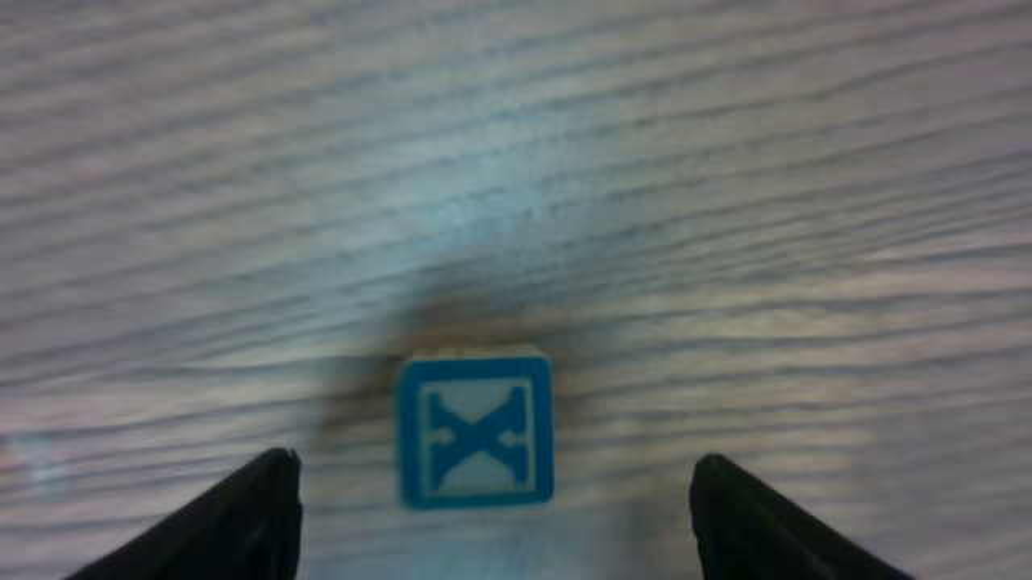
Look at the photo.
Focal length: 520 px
The real width of the blue top cube at (474, 395) is roughly 0.030 m.
The distance between the camera and the blue top cube at (474, 395) comes out to 0.102 m.
